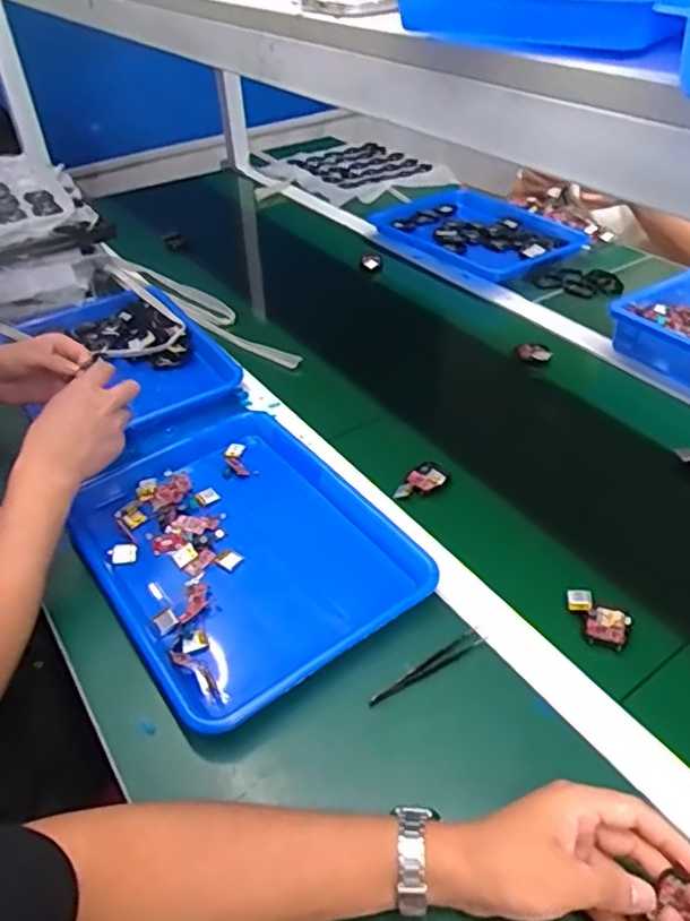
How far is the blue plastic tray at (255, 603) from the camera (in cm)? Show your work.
Opposite edges: (161, 693), (402, 530)
Actual size across the view ≈ 29.0 cm
Apparent size = √((402 - 161)² + (693 - 530)²) = 291 px
Focal length ≈ 670 px
Depth = focal length × actual size / apparent size = 670 × 29.0 / 291 = 66.8 cm
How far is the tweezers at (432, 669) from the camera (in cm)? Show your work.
Opposite edges: (371, 707), (478, 633)
Actual size across the view ≈ 10.8 cm
Apparent size = √((478 - 371)² + (707 - 633)²) = 130 px
Depth = focal length × actual size / apparent size = 670 × 10.8 / 130 = 55.7 cm
